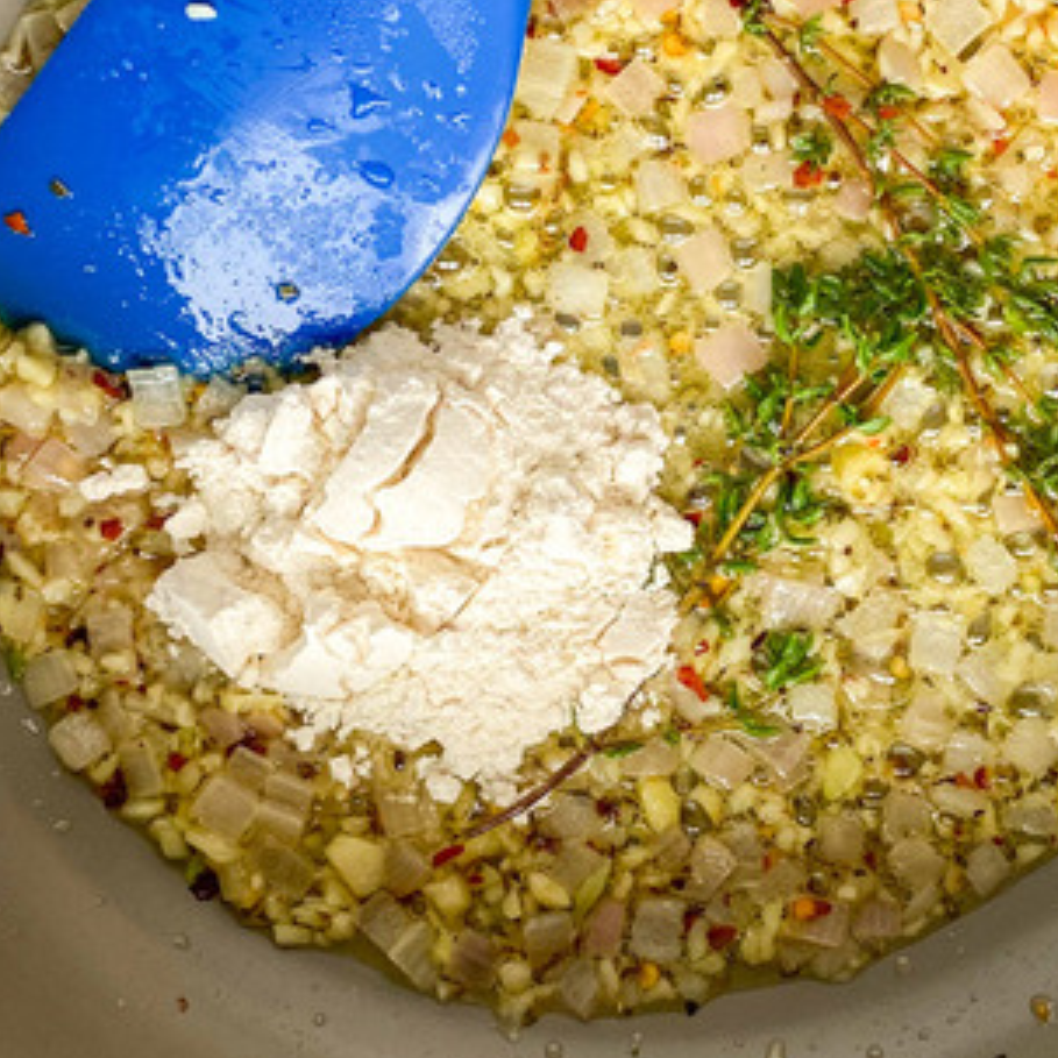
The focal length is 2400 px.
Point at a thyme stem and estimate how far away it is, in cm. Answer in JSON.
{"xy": [1010, 448], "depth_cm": 32.5}
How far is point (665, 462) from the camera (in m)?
0.324
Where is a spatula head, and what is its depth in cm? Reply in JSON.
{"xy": [267, 96], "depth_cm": 30.9}
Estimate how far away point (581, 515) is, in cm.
30.6
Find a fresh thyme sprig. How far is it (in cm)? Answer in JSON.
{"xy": [958, 350], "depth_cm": 32.0}
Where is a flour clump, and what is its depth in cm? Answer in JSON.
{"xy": [434, 546], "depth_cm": 30.2}
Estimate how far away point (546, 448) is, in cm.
31.2
